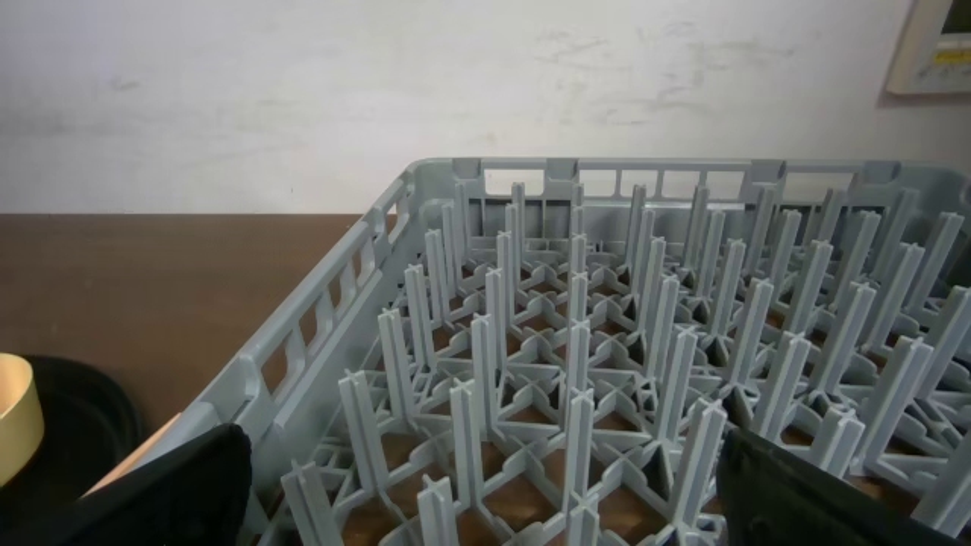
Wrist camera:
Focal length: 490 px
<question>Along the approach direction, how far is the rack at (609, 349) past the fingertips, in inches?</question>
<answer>Looks like 8.9 inches.</answer>
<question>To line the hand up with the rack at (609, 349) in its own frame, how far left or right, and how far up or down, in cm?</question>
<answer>The gripper should go 9.0 centimetres to the right and 12.7 centimetres down.</answer>
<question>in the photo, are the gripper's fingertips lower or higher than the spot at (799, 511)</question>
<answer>In the photo, the gripper's fingertips appear higher than the spot at (799, 511).</answer>
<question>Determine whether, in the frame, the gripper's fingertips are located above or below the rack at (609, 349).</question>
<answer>The gripper's fingertips appear below the rack at (609, 349) in the frame.</answer>
